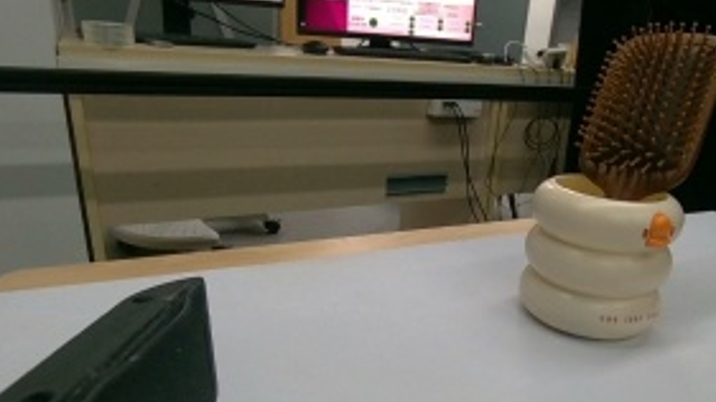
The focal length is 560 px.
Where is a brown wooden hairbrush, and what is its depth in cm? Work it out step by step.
Pixel: (663, 69)
Edge pixels: (595, 93), (704, 130)
Apparent size = √((704 − 595)² + (130 − 93)²) = 115 px
Physical size ≈ 8.3 cm
Depth = focal length × physical size / apparent size = 560 × 8.3 / 115 = 40.4 cm
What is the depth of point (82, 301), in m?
0.39
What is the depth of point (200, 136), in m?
1.38
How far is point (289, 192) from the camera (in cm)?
155.4
